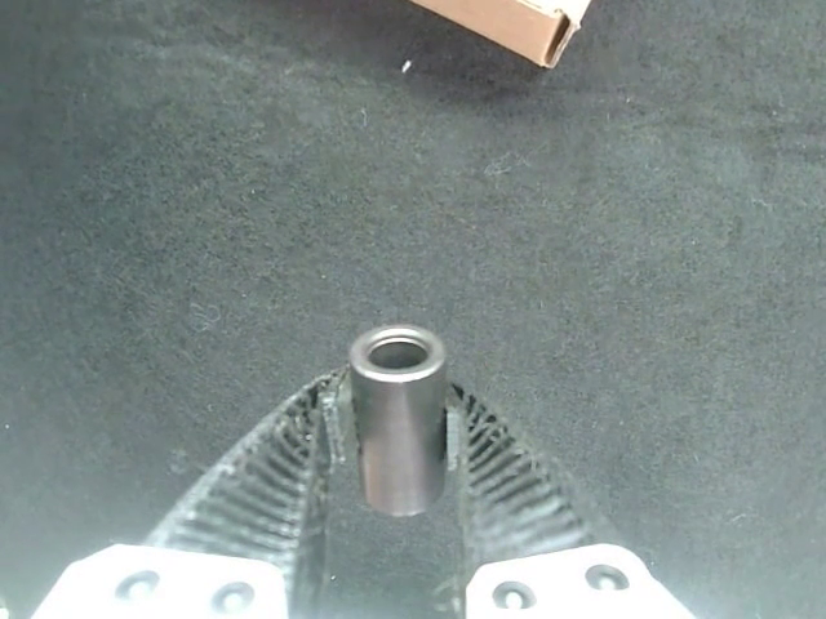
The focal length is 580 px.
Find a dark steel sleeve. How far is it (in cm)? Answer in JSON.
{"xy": [399, 432], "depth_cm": 11.7}
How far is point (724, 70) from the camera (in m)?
0.19
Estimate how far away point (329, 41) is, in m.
0.21
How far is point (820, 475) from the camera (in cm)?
19.2
